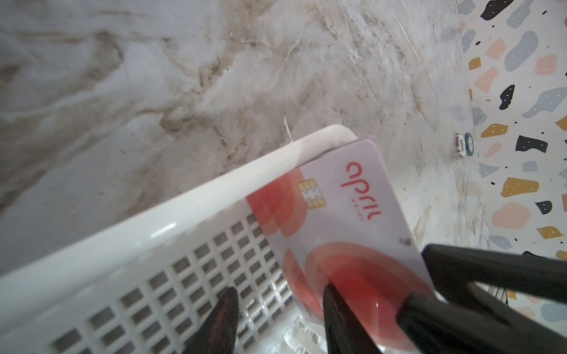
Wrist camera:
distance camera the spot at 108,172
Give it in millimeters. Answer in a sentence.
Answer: The camera is separated from the spot at 108,172 by 76 mm.
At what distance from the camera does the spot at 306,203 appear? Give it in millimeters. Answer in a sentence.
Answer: From the look of it, the spot at 306,203 is 82 mm from the camera.
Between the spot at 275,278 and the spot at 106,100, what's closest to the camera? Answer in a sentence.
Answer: Checking the spot at 275,278 against the spot at 106,100, the one with less depth is the spot at 106,100.
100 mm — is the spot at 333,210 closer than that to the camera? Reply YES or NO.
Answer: YES
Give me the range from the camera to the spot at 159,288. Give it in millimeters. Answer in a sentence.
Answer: Along the camera's viewing axis, the spot at 159,288 is 82 mm out.
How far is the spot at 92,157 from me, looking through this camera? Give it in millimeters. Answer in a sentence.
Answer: The distance between the lens and the spot at 92,157 is 74 mm.
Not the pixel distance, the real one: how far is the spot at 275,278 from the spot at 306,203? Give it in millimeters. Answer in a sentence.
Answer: Going straight from the spot at 275,278 to the spot at 306,203 covers 56 mm.
